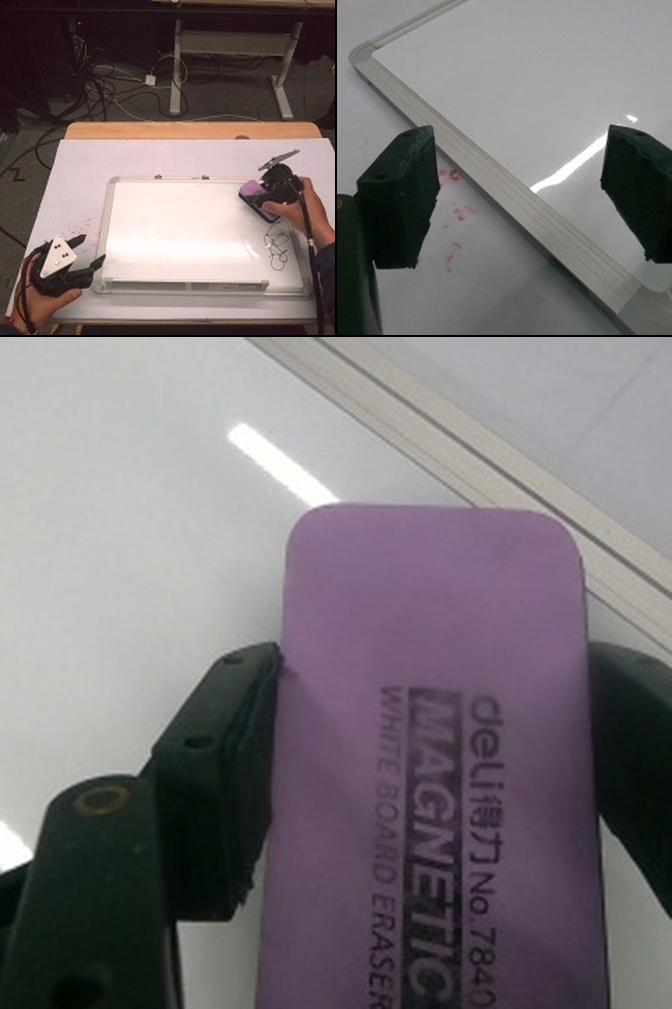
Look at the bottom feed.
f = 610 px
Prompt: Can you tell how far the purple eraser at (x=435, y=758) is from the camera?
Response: The range from the camera to the purple eraser at (x=435, y=758) is 82 mm.

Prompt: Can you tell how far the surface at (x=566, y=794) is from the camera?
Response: The range from the camera to the surface at (x=566, y=794) is 81 mm.

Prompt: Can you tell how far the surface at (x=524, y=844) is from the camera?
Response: The range from the camera to the surface at (x=524, y=844) is 80 mm.

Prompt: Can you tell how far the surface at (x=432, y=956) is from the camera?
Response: The range from the camera to the surface at (x=432, y=956) is 78 mm.

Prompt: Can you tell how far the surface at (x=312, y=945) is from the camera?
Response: The range from the camera to the surface at (x=312, y=945) is 80 mm.

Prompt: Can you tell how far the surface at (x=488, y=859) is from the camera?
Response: The range from the camera to the surface at (x=488, y=859) is 79 mm.

